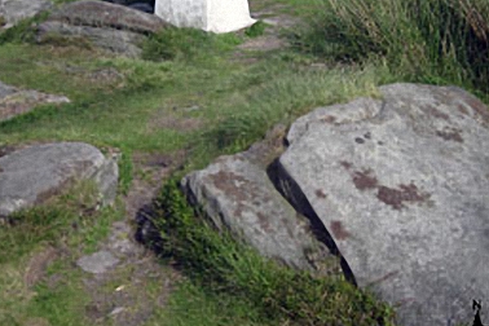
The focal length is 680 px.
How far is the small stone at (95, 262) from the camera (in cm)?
405.1
